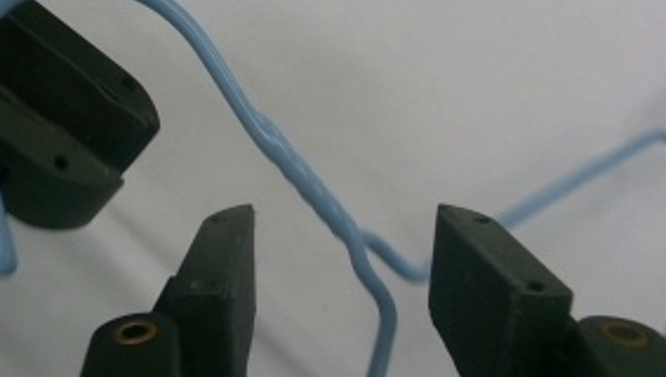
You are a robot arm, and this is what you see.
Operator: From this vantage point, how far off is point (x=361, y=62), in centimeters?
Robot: ~23.4 centimeters.
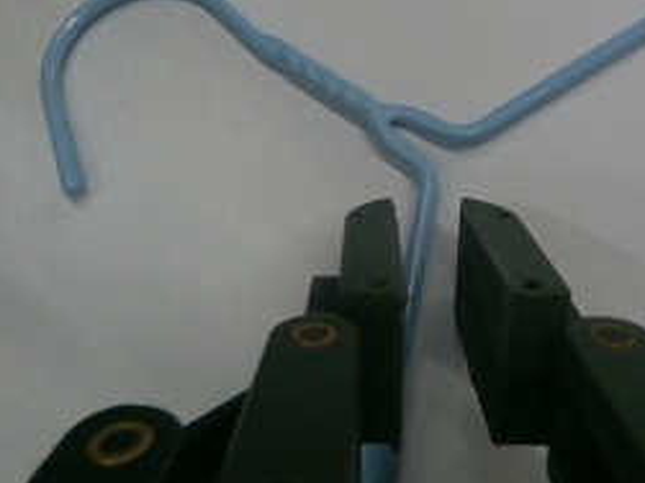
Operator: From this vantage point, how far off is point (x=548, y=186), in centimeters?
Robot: ~11.3 centimeters.
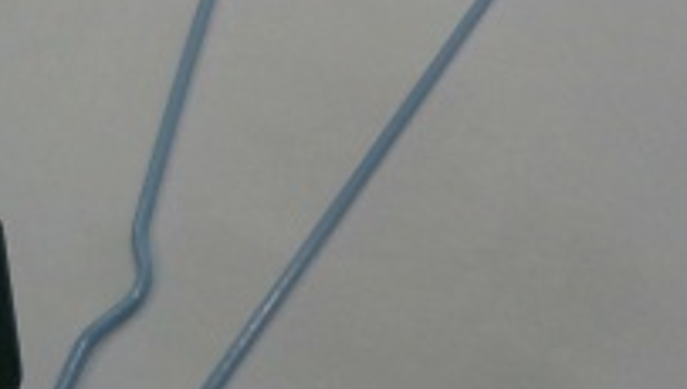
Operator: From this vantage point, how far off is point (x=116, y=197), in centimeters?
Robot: ~23.9 centimeters.
